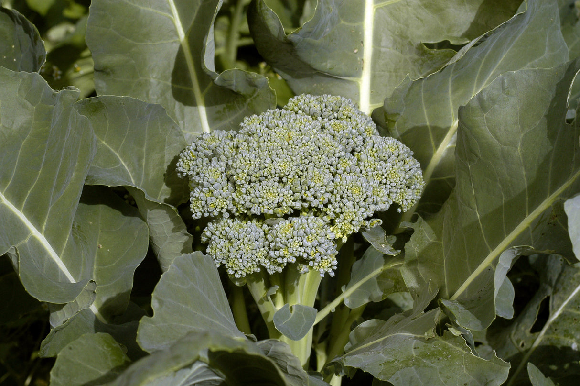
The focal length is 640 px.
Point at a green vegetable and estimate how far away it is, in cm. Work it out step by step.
Position in the image: (295, 193)
Edge pixels: (207, 252), (392, 138)
Span in the image = √((392 - 207)² + (252 - 138)²) = 217 px
Real span ≈ 12.4 cm
Depth = focal length · real span / span in the image = 640 · 12.4 / 217 = 36.6 cm
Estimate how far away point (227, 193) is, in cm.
36.3
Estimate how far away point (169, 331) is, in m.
0.30
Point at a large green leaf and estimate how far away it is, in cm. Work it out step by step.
Position in the image: (418, 352)
Edge pixels: (349, 338), (507, 371)
Span in the image = √((507 - 349)² + (371 - 338)²) = 161 px
Real span ≈ 8.7 cm
Depth = focal length · real span / span in the image = 640 · 8.7 / 161 = 34.6 cm
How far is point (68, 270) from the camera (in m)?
0.38
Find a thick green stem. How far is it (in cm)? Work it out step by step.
Position in the image: (303, 297)
Edge pixels: (301, 274), (305, 368)
Span in the image = √((305 - 301)² + (368 - 274)²) = 94 px
Real span ≈ 5.7 cm
Depth = focal length · real span / span in the image = 640 · 5.7 / 94 = 38.8 cm
